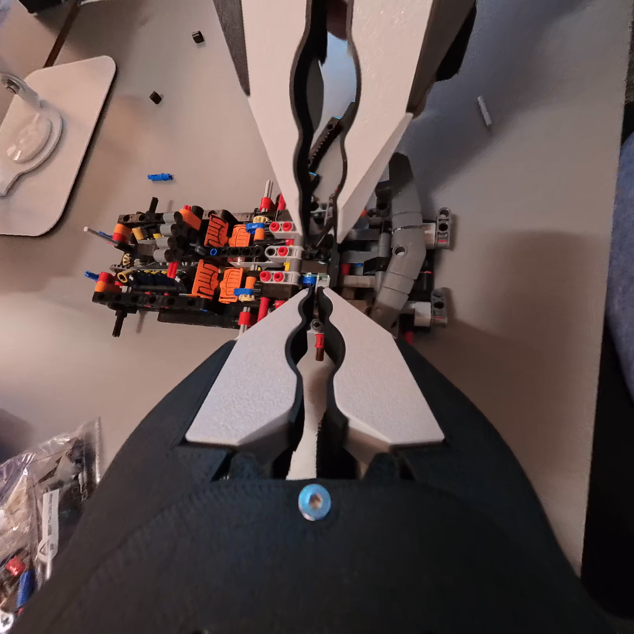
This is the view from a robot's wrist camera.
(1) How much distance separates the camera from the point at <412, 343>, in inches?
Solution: 6.3
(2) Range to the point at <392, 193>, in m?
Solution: 0.144
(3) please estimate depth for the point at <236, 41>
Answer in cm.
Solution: 10.1
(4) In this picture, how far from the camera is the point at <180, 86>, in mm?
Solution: 268
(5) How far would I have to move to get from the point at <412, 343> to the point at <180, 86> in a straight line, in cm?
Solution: 33.3
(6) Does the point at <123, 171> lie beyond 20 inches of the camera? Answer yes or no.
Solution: No.
